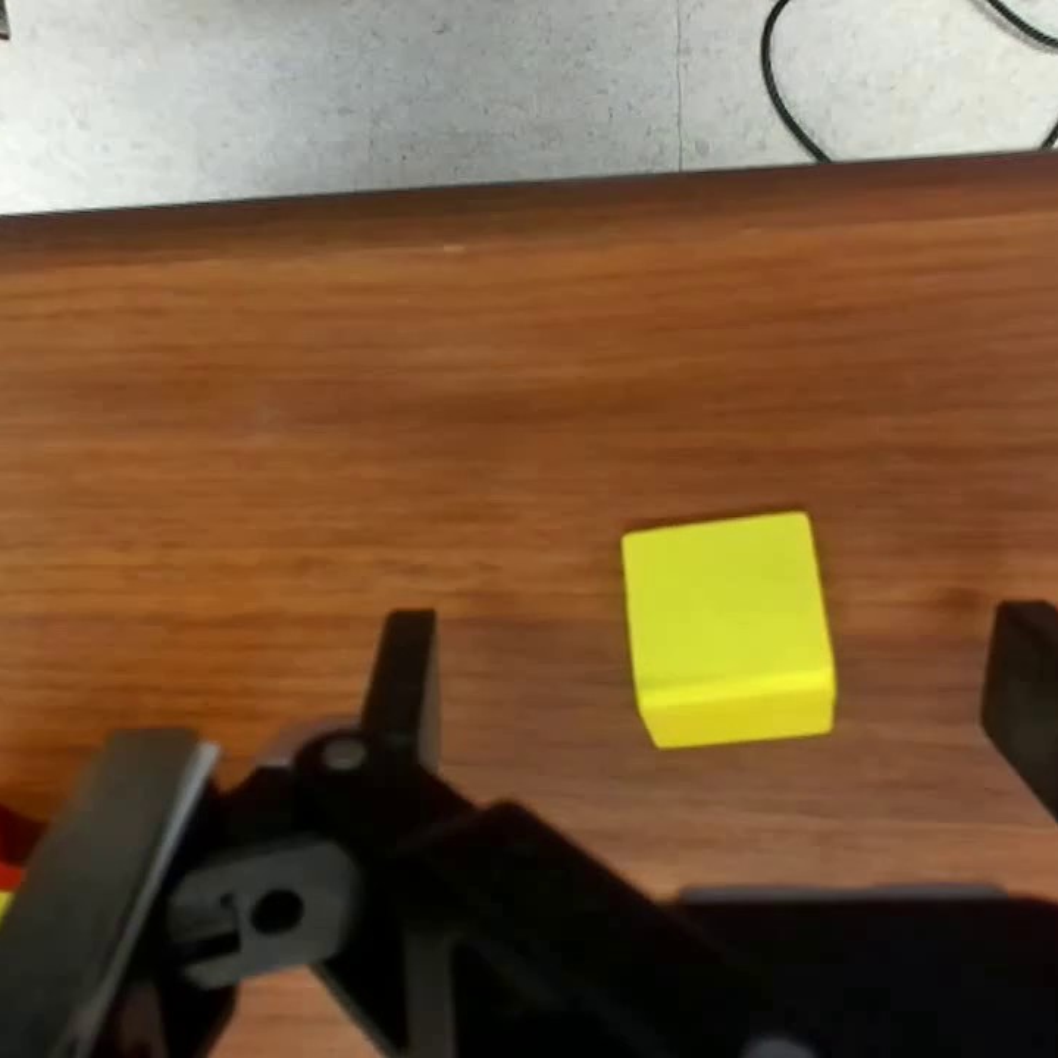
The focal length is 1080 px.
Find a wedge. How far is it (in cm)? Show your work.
Location: (728, 625)
Edges: (717, 520), (741, 742)
Apparent size = √((741 − 717)² + (742 − 520)²) = 223 px
Real size ≈ 3.8 cm
Depth = focal length × real size ÷ apparent size = 1080 × 3.8 ÷ 223 = 18.4 cm
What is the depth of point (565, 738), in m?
0.188
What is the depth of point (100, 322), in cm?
17.5
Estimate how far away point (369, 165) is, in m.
0.931
